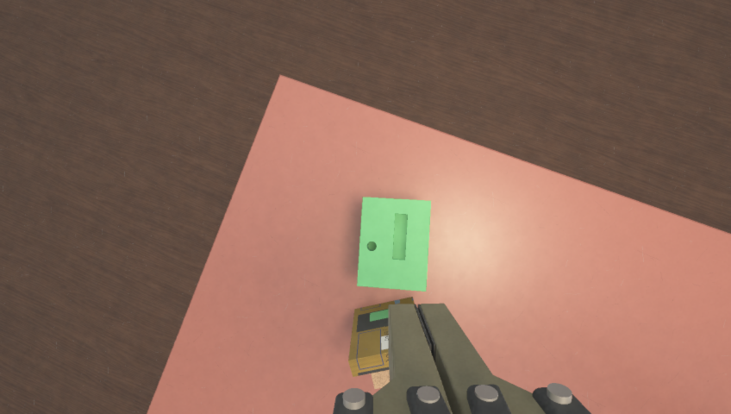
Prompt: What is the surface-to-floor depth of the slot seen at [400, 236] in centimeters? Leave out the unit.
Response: 0.9

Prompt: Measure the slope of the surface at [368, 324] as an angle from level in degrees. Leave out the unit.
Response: 74

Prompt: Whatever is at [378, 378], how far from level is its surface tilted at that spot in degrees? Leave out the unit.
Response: 0

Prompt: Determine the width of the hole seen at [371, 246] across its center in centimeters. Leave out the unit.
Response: 1.0

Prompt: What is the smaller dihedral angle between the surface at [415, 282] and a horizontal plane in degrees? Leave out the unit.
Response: 0

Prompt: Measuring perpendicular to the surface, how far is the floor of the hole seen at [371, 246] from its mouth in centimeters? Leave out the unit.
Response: 1.6

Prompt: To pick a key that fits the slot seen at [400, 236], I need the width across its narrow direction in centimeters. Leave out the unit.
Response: 1.4

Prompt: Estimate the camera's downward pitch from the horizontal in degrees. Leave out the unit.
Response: 84

